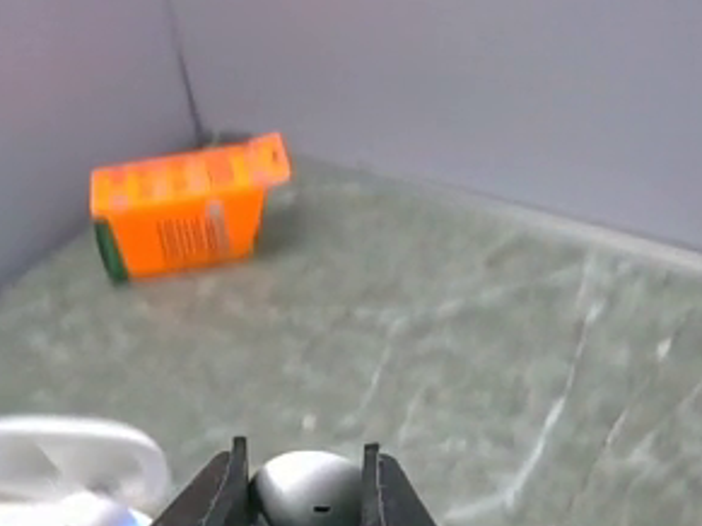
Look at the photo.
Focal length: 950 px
**In three-dimensional space, how far apart are the spot at (18, 3) and the open case at (42, 503)?
A. 55.0 inches
B. 26.4 inches**
B

**Compared with the white earbud at (314, 498), is the spot at (18, 3) farther from the camera?
A. Yes
B. No**
A

**Which one is less deep in the scene, the spot at (633, 143) or the open case at (42, 503)?
A. the spot at (633, 143)
B. the open case at (42, 503)**
B

**distance camera the spot at (577, 3)
A. 95.4 inches
B. 52.1 inches
C. 28.4 inches**
C

**i need the depth for the spot at (587, 401)
A. 24.7 inches
B. 11.4 inches**
A

**Q: distance between the spot at (326, 54) and the white earbud at (314, 498)?
A. 31.0 inches
B. 65.2 inches
C. 14.8 inches**
A

**Quick one: the spot at (404, 519) or the spot at (693, 370), which is farther out from the camera?
A. the spot at (693, 370)
B. the spot at (404, 519)**
A

